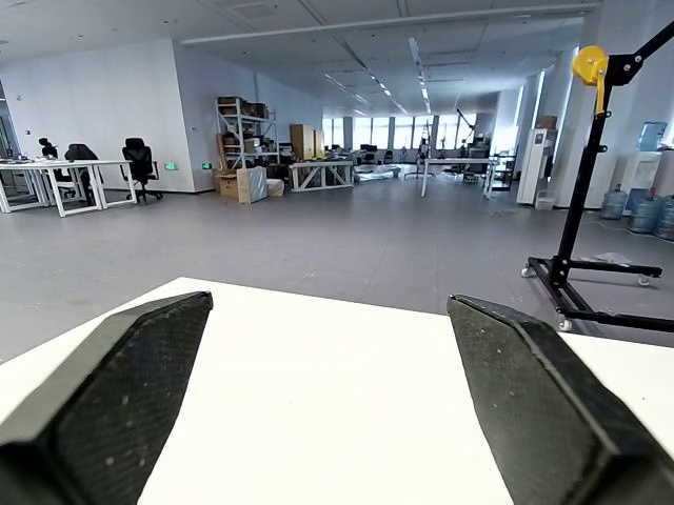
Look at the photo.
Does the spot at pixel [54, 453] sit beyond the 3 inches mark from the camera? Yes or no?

no

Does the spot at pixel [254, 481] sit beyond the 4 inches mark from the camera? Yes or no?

yes

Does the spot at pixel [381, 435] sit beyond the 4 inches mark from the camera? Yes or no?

yes

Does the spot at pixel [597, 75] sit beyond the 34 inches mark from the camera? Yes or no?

yes

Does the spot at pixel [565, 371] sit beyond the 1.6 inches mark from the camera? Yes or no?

yes

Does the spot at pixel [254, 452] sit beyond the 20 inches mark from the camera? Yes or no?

no

